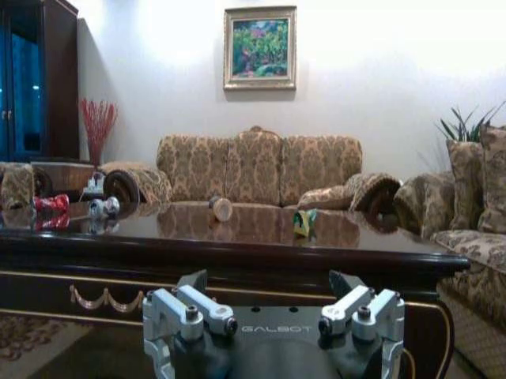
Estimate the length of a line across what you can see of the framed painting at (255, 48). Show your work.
True size ≈ 75.1 cm
Opposite edges: (224, 48), (296, 48)
Size in the image = 296 − 224 = 72 px
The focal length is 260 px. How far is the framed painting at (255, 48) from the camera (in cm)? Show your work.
Depth = focal length × true size ÷ size in the image = 260 × 75.1 ÷ 72 = 271.2 cm
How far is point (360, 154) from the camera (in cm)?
228.7
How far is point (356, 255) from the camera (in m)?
0.598
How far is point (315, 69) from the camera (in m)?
2.616
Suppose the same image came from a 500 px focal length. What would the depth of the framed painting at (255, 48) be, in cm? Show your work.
Depth = focal length × true size ÷ size in the image = 500 × 75.1 ÷ 72 = 521.5 cm
